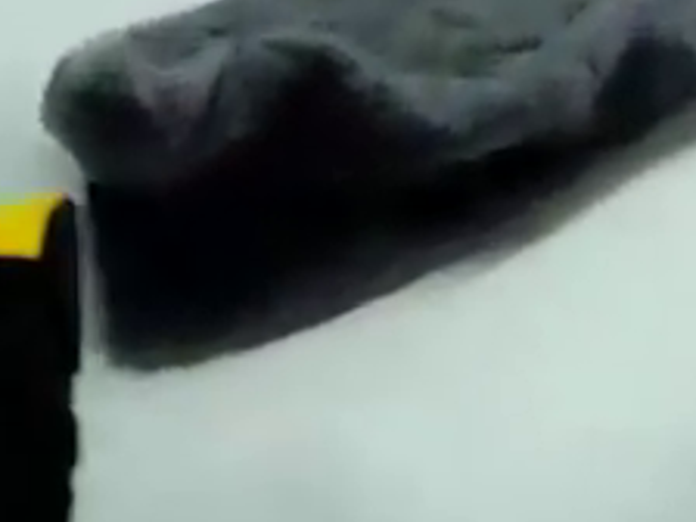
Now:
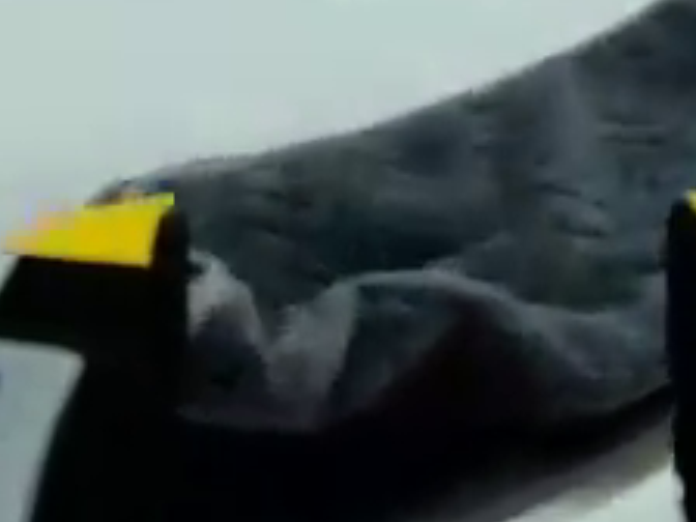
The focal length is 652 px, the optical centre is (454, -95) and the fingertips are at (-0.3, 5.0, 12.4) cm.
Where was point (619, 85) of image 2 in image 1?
out of view
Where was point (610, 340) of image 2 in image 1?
[473, 98]
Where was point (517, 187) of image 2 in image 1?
out of view
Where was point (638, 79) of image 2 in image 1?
out of view
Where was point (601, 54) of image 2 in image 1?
out of view
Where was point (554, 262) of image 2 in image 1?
[433, 46]
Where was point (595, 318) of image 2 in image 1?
[462, 83]
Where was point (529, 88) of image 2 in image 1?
out of view
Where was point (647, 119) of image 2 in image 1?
out of view
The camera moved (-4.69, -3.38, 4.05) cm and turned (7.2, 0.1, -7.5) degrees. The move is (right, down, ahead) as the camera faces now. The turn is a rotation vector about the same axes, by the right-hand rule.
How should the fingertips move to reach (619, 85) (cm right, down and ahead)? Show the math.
Same point in image 1: out of view, so can't triangulate
Estimated depth ≈ 26.4 cm
Right of the camera ≈ 7.0 cm
Down from the camera ≈ 7.7 cm
Offset = (right, down, depth) − fingertips = (7.0, 7.7, 26.4) − (-0.3, 5.0, 12.4) = (7.3, 2.7, 14.0) cm
Between the fingers? no
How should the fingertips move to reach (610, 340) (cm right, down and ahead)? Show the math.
Same point in image 1: (473, 98)
Lens distortion: too large to triangulate
Estimated depth ≈ 13.6 cm
Right of the camera ≈ 4.0 cm
Down from the camera ≈ 11.1 cm
Offset = (right, down, depth) − fingertips = (4.0, 11.1, 13.6) − (-0.3, 5.0, 12.4) = (4.3, 6.1, 1.2) cm
Between the fingers? no
